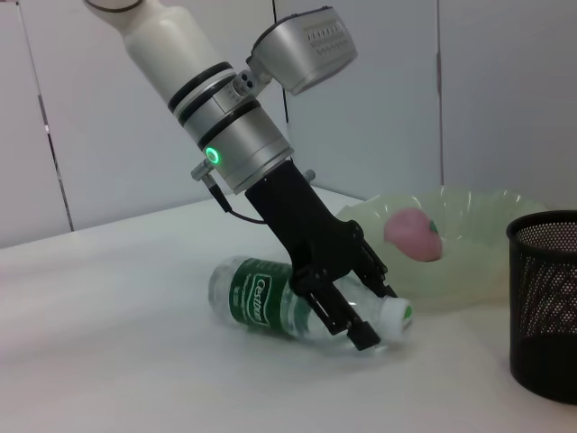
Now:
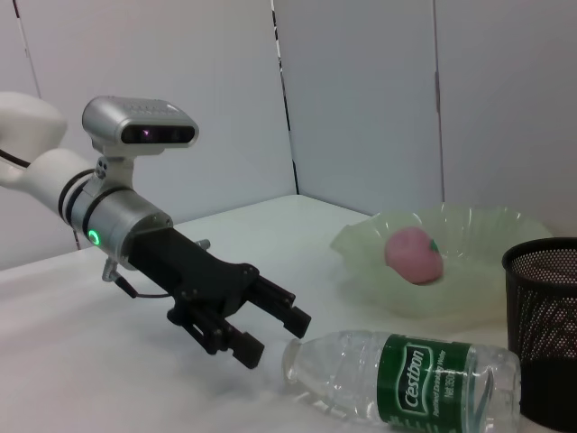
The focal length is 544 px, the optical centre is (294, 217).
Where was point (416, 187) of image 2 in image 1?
[415, 171]
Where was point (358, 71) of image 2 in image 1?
[358, 54]
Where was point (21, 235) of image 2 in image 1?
[14, 216]
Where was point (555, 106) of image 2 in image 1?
[558, 86]
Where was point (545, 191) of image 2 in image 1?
[546, 172]
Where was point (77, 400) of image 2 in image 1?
[75, 373]
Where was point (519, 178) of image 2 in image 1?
[520, 159]
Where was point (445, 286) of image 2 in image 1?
[447, 264]
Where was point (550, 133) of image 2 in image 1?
[552, 113]
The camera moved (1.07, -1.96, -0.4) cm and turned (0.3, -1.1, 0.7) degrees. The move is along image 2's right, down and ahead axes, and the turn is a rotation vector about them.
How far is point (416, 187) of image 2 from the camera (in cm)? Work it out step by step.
Same point in image 1: (415, 171)
Lens distortion: small
With the camera's turn undone = (415, 171) rotated by (-0.3, 1.1, -0.7) degrees = (425, 172)
Shift in y = 172 − 187 = -15 px
Pixels from centre = 172 − 217 = -45 px
Depth = (focal length × move down − pixels from centre × move ahead) / shift = (544 × (-1.96) − (-45) × (-0.4)) / (-15) = (-1066.24 − 18) / (-15) = -1084.24 / (-15) = 72.3 cm
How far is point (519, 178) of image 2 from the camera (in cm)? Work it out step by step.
Same point in image 1: (520, 159)
Lens distortion: small
With the camera's turn undone = (520, 159) rotated by (-0.3, 1.1, -0.7) degrees = (531, 159)
Shift in y = 159 − 178 = -19 px
Pixels from centre = 159 − 217 = -58 px
Depth = (focal length × move down − pixels from centre × move ahead) / shift = (544 × (-1.96) − (-58) × (-0.4)) / (-19) = (-1066.24 − 23.2) / (-19) = -1089.44 / (-19) = 57.3 cm
